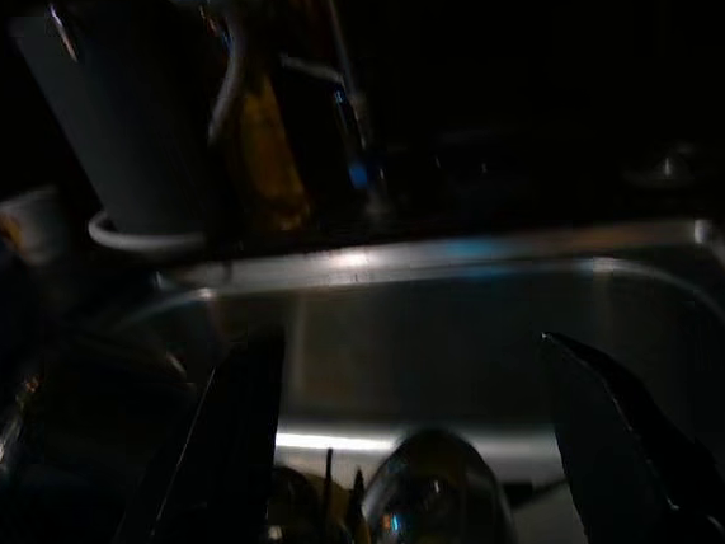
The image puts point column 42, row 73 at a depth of 44.0 centimetres.
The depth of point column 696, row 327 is 31.0 centimetres.
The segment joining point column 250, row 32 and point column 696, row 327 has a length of 40.1 centimetres.
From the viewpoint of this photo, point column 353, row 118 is 40.6 centimetres away.
